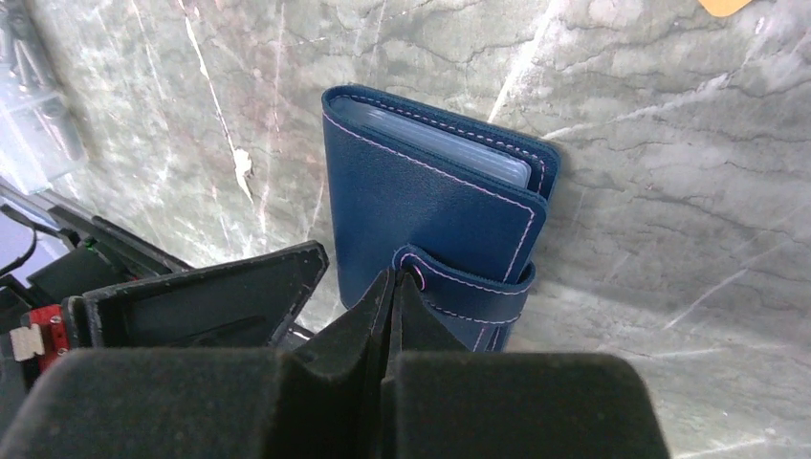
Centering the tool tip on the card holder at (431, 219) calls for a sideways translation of 0.5 inches to the right.
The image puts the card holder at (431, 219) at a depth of 5.0 inches.
